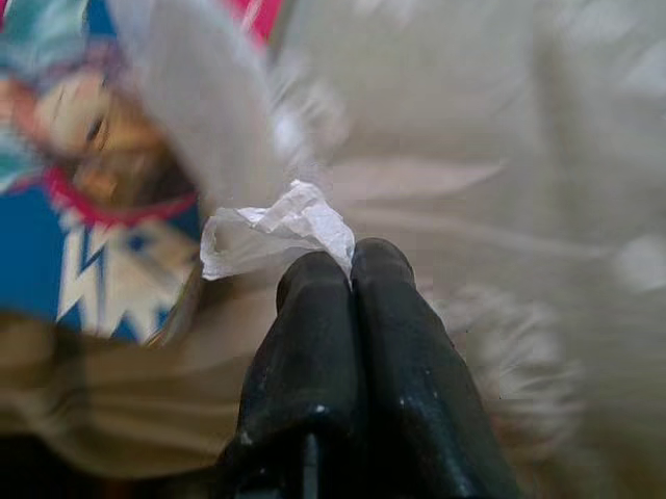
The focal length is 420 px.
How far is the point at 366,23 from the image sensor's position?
0.159 m

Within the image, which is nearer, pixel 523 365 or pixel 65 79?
pixel 65 79

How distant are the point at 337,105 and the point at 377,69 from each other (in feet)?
0.074

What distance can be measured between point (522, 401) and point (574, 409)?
0.021 meters

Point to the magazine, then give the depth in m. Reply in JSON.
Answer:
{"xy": [94, 208], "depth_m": 0.123}

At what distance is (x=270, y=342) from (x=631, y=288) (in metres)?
0.161

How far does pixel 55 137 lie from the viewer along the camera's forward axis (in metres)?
0.124

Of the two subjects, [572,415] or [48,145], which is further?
[572,415]

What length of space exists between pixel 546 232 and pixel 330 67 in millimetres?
104

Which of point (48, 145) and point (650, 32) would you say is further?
point (650, 32)

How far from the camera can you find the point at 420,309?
0.068 m

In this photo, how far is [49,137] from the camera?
0.404ft

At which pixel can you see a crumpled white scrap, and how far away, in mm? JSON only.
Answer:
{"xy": [282, 224], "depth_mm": 115}

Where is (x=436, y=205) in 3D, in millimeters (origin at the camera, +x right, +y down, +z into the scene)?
(40, -15, 157)

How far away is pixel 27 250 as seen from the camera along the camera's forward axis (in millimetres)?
118

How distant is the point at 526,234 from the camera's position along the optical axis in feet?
0.527

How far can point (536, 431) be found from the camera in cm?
16.6

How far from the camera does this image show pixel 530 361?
160 millimetres

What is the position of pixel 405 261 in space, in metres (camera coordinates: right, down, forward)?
(0.015, 0.003, 0.086)
